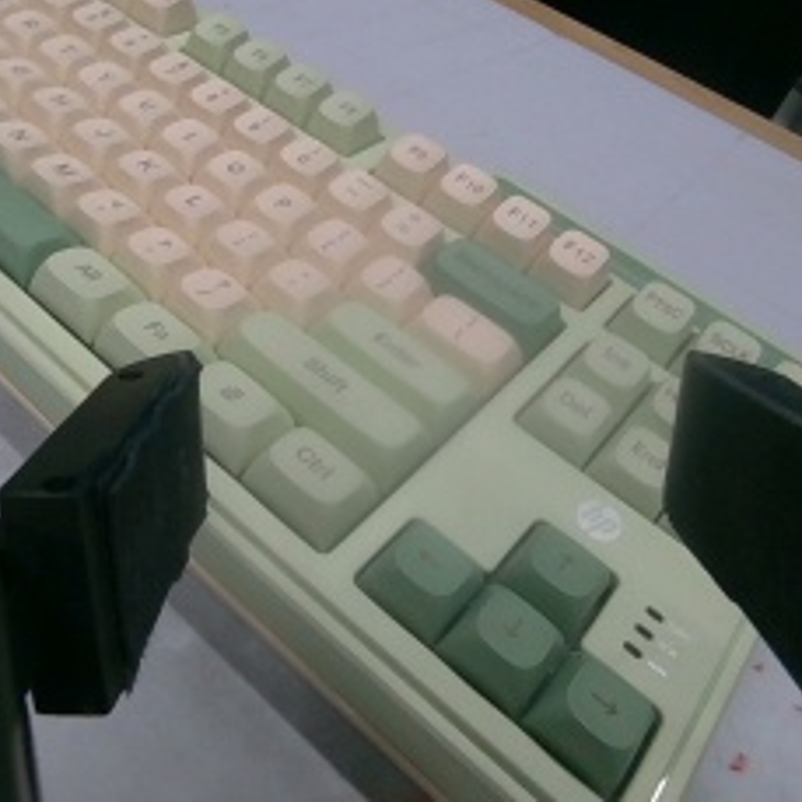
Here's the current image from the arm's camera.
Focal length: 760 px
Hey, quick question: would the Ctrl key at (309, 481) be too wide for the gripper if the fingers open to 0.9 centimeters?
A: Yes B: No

A

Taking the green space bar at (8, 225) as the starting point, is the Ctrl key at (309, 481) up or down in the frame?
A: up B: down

B

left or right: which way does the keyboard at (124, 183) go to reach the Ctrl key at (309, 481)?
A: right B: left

A

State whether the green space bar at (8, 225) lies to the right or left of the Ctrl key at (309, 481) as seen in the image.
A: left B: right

A

